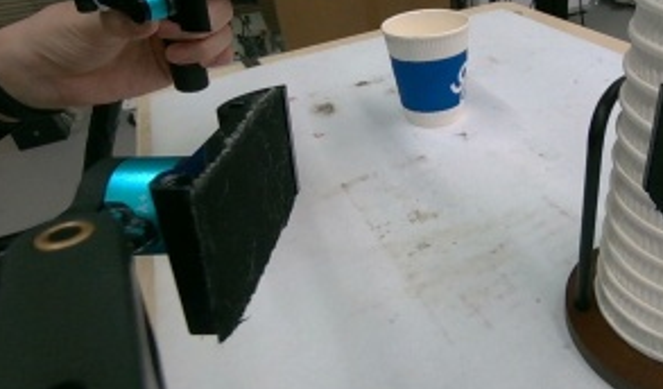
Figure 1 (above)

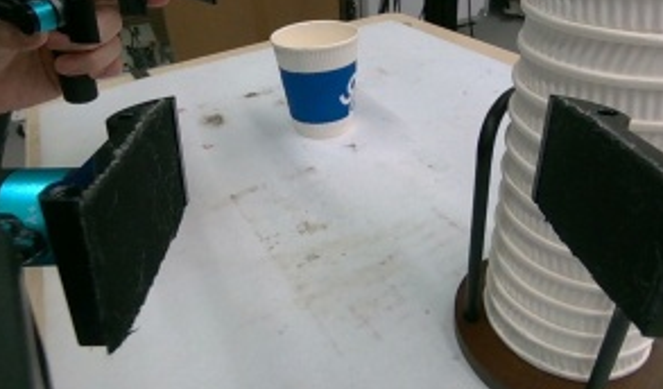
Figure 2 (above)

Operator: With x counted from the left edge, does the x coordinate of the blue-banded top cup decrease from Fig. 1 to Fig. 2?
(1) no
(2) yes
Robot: (2) yes
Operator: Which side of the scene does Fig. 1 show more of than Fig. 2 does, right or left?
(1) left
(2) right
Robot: (1) left
